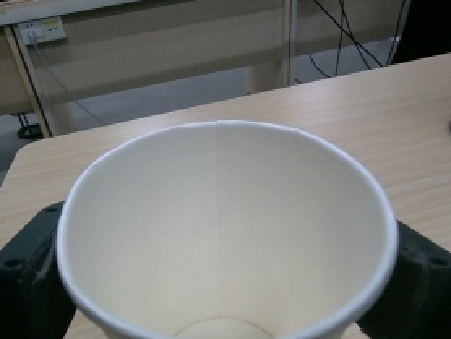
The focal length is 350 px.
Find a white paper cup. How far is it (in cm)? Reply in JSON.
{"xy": [226, 242], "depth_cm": 11.4}
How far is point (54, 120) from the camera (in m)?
1.687
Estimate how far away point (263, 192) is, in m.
0.098
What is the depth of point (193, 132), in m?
0.095
